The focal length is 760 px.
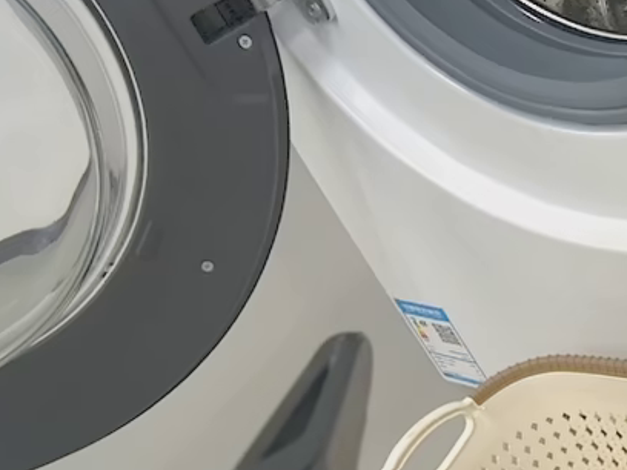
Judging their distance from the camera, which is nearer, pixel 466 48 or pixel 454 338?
pixel 466 48

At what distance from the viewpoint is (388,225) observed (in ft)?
1.837

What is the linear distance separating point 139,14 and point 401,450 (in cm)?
28.6

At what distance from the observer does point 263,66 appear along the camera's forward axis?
0.469 m

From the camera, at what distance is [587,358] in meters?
0.441

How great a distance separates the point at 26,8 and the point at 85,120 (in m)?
0.063

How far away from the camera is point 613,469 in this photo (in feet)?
1.450

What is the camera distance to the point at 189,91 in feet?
1.512

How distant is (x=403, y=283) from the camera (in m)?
0.608

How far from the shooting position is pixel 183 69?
0.457m

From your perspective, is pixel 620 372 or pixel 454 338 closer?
pixel 620 372

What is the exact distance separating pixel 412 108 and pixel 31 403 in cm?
28.9

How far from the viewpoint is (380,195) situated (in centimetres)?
54.2

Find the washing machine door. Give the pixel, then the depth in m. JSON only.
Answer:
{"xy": [215, 191], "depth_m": 0.483}

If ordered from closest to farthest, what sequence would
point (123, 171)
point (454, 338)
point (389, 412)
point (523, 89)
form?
point (523, 89) < point (123, 171) < point (454, 338) < point (389, 412)

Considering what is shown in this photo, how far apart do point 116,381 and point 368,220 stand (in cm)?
20.1

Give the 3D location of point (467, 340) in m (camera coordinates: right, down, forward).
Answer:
(0.121, 0.084, 0.599)

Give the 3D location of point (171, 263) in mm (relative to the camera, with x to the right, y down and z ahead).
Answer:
(-82, 17, 491)
